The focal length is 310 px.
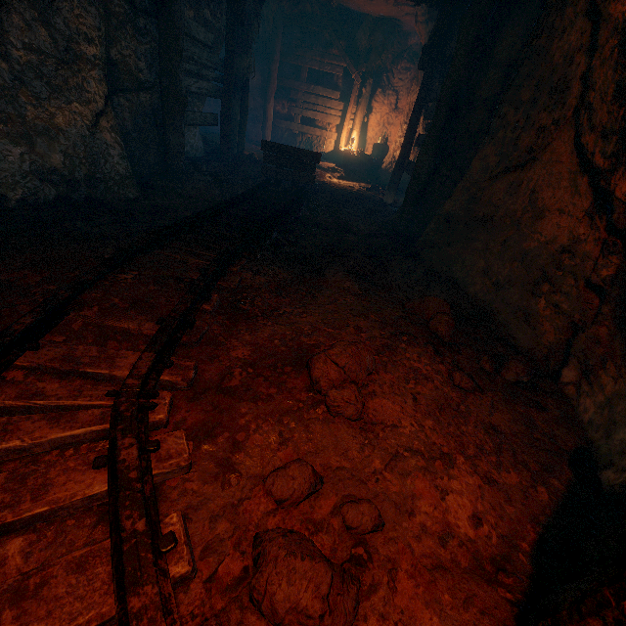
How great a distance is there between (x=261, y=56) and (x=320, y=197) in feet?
28.8

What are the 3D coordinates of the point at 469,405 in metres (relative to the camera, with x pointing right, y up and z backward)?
(1.07, -0.64, -2.15)

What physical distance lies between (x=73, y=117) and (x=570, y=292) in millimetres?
5330

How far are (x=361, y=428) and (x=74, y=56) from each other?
4.90 m

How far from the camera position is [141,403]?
1556 mm

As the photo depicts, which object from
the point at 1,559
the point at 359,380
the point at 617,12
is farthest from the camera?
the point at 617,12

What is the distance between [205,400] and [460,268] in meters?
3.15

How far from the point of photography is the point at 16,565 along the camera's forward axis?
1.11 metres

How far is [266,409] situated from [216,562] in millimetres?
711

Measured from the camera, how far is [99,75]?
379cm

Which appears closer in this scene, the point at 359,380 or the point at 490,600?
the point at 490,600

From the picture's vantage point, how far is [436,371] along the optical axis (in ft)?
7.49

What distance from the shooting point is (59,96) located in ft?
11.3

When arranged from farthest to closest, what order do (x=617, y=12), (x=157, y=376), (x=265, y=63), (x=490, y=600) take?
(x=265, y=63), (x=617, y=12), (x=157, y=376), (x=490, y=600)

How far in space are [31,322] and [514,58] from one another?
562 centimetres

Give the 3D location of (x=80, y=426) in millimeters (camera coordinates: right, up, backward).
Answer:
(-1047, -514, -1411)

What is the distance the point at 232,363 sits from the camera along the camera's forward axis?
201 centimetres

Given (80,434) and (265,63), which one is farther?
(265,63)

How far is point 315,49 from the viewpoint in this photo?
442 inches

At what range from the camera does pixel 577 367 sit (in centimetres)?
250

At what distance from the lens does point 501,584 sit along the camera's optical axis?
52.6 inches

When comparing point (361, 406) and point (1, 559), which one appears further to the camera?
point (361, 406)

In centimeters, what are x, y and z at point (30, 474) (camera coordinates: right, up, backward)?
(-109, -63, -121)
